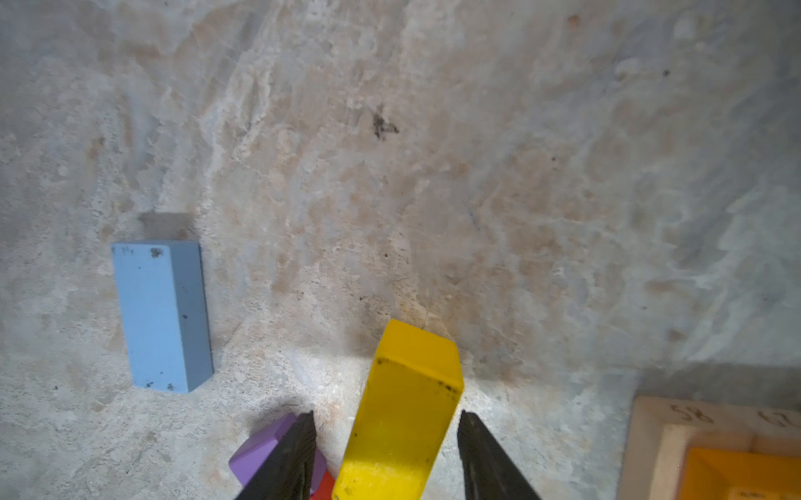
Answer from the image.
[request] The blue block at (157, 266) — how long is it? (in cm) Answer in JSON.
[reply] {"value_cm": 6.1}
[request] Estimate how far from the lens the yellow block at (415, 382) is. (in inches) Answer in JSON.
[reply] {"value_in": 3.3}
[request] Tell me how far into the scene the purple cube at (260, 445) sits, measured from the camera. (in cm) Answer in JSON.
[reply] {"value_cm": 11.9}
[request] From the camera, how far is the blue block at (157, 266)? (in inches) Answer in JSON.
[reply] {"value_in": 4.4}
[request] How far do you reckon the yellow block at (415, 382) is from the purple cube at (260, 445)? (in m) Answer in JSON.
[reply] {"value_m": 0.080}
